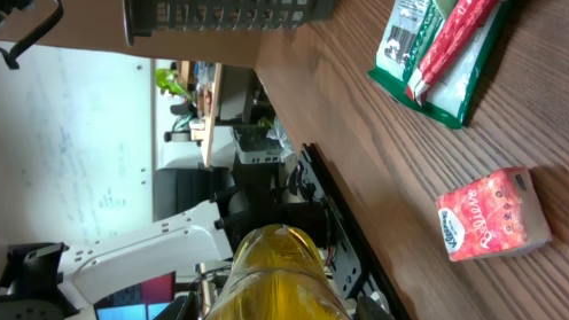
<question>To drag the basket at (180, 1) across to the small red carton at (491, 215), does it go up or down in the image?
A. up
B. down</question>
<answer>B.</answer>
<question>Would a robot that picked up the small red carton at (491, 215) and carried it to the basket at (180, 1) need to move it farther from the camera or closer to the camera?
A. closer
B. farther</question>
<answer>B.</answer>
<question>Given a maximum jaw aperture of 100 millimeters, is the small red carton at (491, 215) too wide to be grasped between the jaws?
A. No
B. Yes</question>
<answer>A.</answer>
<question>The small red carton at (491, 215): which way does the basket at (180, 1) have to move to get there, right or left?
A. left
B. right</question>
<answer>B.</answer>
